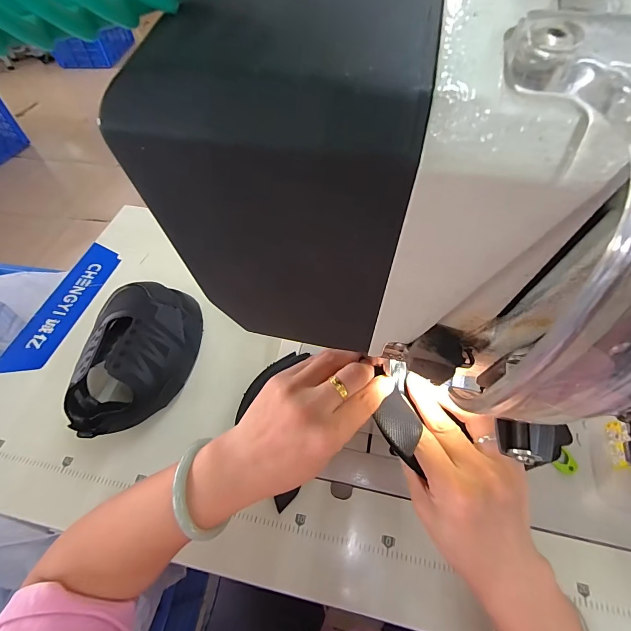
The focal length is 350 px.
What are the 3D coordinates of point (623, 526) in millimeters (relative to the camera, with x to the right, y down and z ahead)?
(337, 231, 378)

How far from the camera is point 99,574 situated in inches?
9.99

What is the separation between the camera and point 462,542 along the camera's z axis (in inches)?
8.41

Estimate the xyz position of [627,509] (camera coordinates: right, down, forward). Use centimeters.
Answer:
(33.8, 21.0, 37.4)

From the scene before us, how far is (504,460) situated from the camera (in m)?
0.223

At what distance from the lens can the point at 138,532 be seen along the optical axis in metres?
0.252

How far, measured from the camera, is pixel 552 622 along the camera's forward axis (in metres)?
0.221

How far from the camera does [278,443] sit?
0.724 feet

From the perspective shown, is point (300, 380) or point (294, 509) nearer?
point (300, 380)

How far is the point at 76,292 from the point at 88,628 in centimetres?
49.5

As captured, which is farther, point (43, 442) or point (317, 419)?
point (43, 442)

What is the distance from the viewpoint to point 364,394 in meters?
0.240

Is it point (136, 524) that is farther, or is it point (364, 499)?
point (364, 499)

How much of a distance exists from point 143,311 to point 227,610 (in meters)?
0.428

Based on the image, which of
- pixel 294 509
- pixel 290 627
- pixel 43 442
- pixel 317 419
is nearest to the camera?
pixel 317 419

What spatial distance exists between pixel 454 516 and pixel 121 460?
1.280 ft

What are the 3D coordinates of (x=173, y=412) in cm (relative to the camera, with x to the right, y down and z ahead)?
(-18.8, 12.9, 45.9)

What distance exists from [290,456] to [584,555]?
37.2 centimetres

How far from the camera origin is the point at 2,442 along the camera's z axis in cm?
44.3

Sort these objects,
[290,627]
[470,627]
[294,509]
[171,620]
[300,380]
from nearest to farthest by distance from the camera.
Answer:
[300,380] → [470,627] → [294,509] → [290,627] → [171,620]

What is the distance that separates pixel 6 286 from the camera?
2.464ft

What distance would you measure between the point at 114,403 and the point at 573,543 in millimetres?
525
